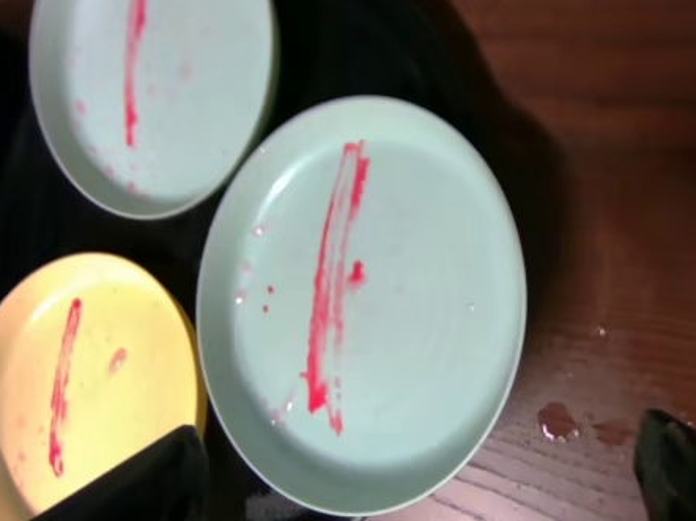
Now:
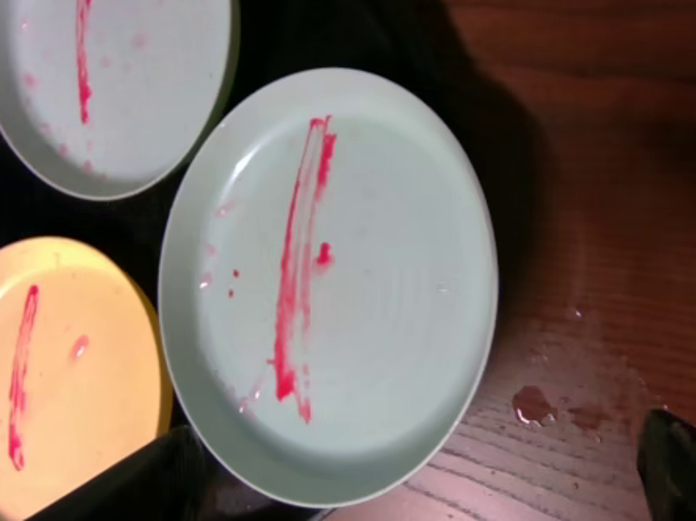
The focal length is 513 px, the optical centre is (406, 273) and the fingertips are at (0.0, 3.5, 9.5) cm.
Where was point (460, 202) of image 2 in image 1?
[490, 225]
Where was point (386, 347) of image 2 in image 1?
[416, 362]
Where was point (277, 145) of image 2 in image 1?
[313, 168]
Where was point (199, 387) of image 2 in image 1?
[233, 400]
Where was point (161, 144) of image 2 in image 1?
[201, 166]
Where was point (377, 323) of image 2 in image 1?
[407, 339]
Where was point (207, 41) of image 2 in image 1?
[247, 70]
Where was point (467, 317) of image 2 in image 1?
[495, 334]
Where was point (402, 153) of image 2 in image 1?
[433, 176]
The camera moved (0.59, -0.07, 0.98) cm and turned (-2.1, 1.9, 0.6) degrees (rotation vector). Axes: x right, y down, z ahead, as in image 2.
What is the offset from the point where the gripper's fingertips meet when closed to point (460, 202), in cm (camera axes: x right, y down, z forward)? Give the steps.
Match in image 1: (490, 225)
Lens distortion: small, but the parallax is too slight for a reliable depth
Depth: about 20.0 cm
Right of the camera = (x - centre x) * depth / focal length = (460 - 406) * 20.0 / 513 = 2.1 cm
Down from the camera = (y - centre y) * depth / focal length = (202 - 273) * 20.0 / 513 = -2.8 cm
From the fingertips = (right, down, depth) - fingertips = (2.1, -2.8, 20.0) - (0.0, 3.5, 9.5) = (2.1, -6.3, 10.5) cm
Between the fingers? no
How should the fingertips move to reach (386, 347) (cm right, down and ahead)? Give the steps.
Match in image 1: (416, 362)
Lens distortion: small
Without the rotation = (416, 362) rotated by (2.1, -1.9, -0.6) degrees = (400, 343)
Parallax in x = 400 - 386 = 14 px
Pixels from centre = 400 - 406 = -6 px
Depth = (focal length * move right - pixels from centre * move ahead) / parallax = (513 * 0.59 - (-6) * 0.98) / 14 = (302.67 - (-5.88)) / 14 = 308.55 / 14 = 22.0 cm
Right of the camera = (x - centre x) * depth / focal length = (386 - 406) * 22.0 / 513 = -0.9 cm
Down from the camera = (y - centre y) * depth / focal length = (347 - 273) * 22.0 / 513 = 3.2 cm
From the fingertips = (right, down, depth) - fingertips = (-0.9, 3.2, 22.0) - (0.0, 3.5, 9.5) = (-0.9, -0.3, 12.5) cm
Between the fingers? no
